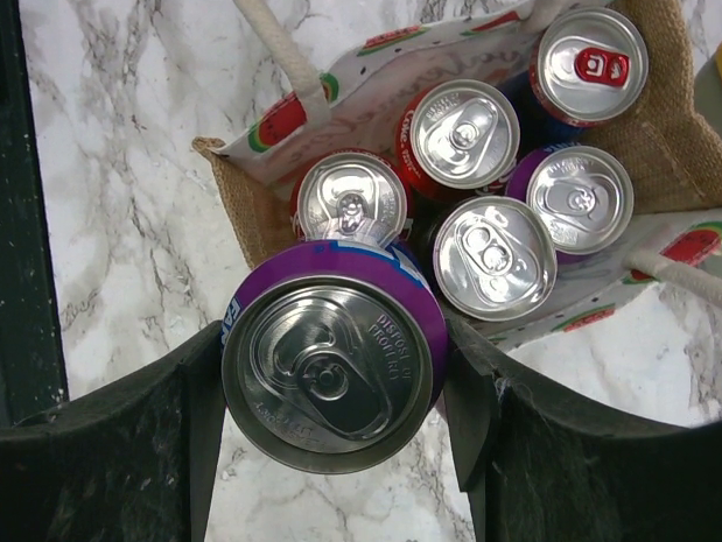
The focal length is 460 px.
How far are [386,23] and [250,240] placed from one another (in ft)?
0.749

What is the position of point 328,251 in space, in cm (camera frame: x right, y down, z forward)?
(-0.9, -0.5, 12.1)

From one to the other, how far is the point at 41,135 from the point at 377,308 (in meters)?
0.345

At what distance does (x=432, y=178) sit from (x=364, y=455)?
0.144 meters

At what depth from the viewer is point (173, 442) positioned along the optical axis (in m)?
0.092

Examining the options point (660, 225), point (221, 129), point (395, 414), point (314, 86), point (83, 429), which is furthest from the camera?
point (221, 129)

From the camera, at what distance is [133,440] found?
0.076 meters

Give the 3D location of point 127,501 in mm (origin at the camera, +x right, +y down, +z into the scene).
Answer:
(-38, 37, 73)

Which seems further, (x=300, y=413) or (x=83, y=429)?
(x=300, y=413)

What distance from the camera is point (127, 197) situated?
0.339 meters

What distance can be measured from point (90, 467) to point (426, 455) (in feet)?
1.056

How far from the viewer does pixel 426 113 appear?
0.225 metres

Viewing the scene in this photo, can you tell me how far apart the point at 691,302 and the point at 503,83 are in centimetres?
24.6

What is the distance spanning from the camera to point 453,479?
35.3 centimetres

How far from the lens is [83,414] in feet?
0.248

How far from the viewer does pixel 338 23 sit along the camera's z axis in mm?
336

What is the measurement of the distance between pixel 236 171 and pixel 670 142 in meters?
0.198

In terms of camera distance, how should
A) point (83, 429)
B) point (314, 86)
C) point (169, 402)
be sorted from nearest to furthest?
point (83, 429) < point (169, 402) < point (314, 86)

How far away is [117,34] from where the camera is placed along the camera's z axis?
1.095ft

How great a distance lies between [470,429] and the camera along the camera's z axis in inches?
4.21

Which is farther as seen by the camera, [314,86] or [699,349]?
[699,349]

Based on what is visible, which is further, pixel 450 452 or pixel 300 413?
pixel 450 452

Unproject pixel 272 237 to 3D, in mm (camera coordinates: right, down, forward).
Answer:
(-43, -17, 225)
